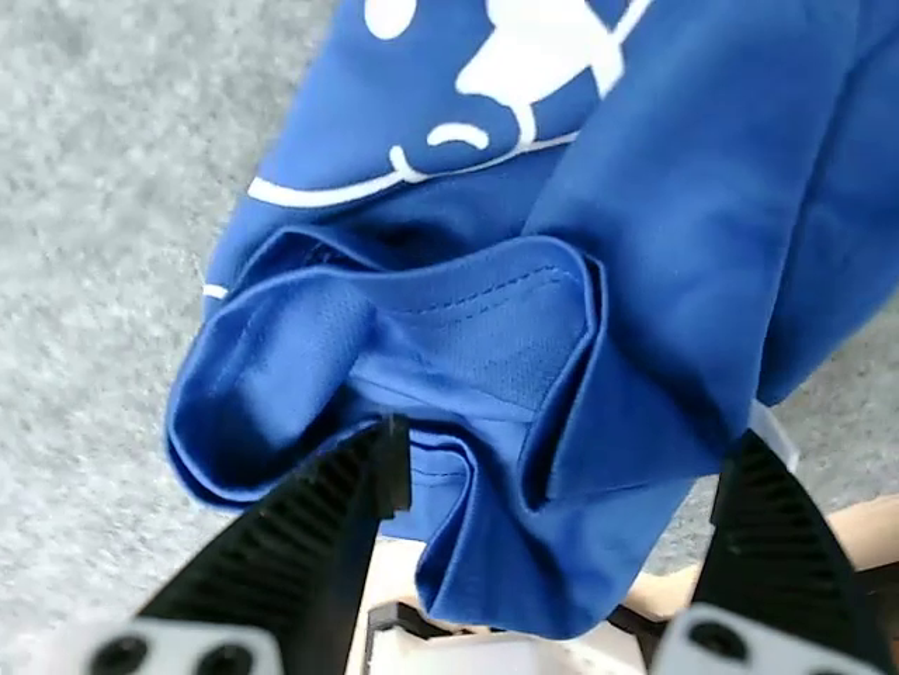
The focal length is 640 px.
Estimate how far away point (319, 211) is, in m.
0.146
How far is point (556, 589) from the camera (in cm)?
19.0
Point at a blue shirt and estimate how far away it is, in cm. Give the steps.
Position in the image: (559, 231)
Endpoints: (205, 319), (867, 319)
Apparent span = 867 - 205 = 662 px
True span ≈ 15.2 cm
Distance from the camera = focal length × true span / apparent span = 640 × 15.2 / 662 = 14.7 cm
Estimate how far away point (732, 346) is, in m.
0.140
